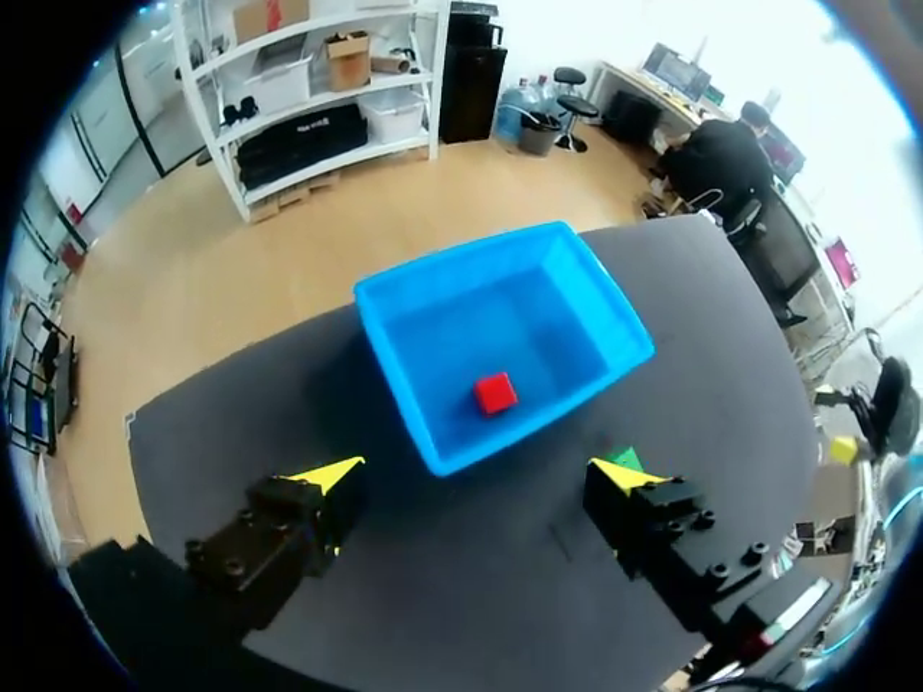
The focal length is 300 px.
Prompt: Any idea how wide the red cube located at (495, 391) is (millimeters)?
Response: Roughly 34 millimeters

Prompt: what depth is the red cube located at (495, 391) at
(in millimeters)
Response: Roughly 255 millimeters

